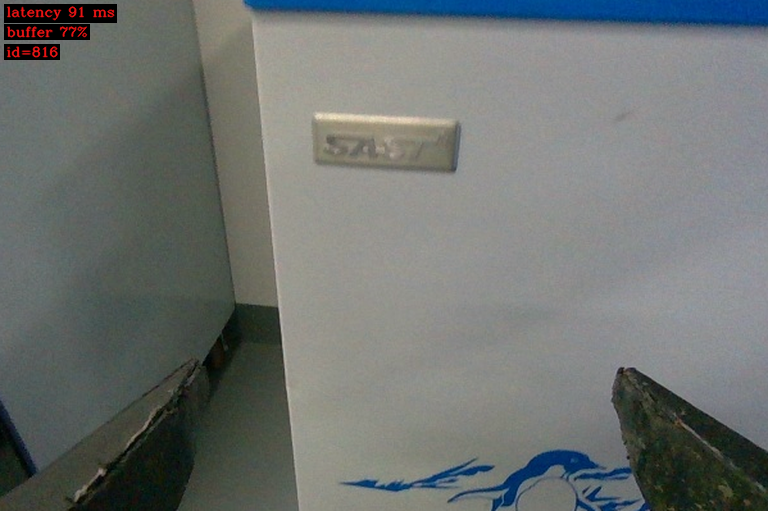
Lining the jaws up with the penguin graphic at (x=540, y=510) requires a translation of 0.123 m right and 0.271 m down.
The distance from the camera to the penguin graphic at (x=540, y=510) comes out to 0.378 m.
